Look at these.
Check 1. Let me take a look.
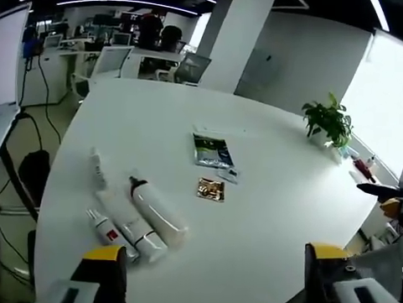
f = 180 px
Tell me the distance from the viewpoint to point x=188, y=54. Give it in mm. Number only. 2186
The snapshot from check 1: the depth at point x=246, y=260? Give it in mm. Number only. 279
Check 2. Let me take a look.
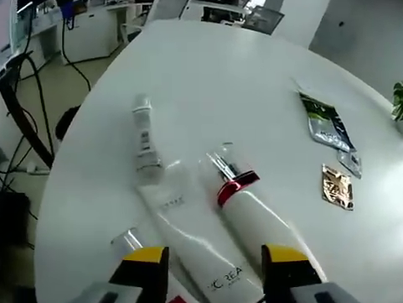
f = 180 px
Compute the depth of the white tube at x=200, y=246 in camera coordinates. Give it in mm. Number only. 126
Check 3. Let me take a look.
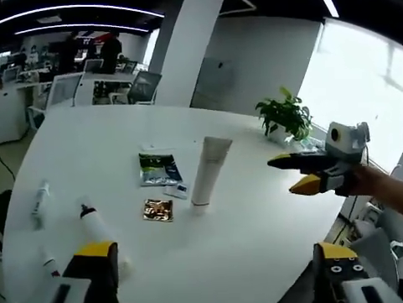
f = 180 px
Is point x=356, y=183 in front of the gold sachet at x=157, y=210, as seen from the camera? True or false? true
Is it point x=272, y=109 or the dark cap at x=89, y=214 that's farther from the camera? point x=272, y=109
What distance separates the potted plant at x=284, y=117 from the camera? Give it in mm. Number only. 1002
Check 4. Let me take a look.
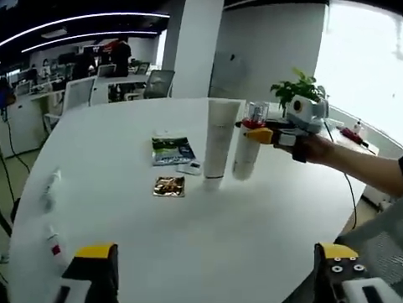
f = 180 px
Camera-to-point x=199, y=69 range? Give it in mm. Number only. 2862
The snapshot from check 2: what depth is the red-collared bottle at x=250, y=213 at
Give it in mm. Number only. 134
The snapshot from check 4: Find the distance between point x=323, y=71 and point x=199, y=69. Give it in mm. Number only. 2002
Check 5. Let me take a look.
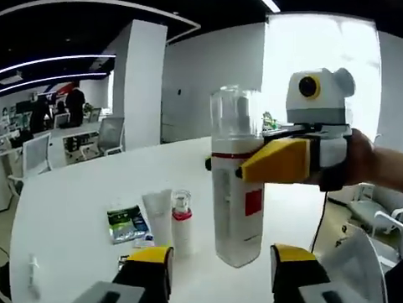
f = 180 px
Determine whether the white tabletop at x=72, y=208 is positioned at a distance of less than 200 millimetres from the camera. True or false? false
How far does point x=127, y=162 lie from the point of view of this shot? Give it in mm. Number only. 963
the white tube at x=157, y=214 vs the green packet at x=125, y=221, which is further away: green packet
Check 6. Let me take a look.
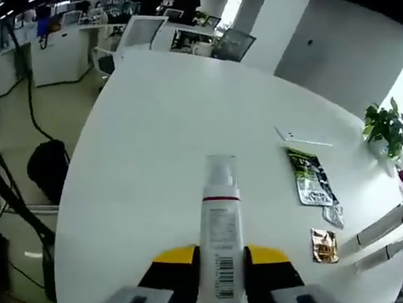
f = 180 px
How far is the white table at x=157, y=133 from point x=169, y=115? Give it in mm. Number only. 65
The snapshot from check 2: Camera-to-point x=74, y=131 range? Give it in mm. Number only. 205
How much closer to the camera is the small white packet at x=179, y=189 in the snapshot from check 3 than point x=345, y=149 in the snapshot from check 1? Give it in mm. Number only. 644
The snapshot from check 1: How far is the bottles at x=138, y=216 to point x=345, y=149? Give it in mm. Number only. 1515
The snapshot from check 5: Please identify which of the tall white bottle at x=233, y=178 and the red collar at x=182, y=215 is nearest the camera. tall white bottle
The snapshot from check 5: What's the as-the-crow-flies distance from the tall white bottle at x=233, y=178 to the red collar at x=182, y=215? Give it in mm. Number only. 275
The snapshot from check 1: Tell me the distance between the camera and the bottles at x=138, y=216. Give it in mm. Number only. 275
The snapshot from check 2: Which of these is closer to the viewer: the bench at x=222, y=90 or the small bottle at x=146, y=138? small bottle
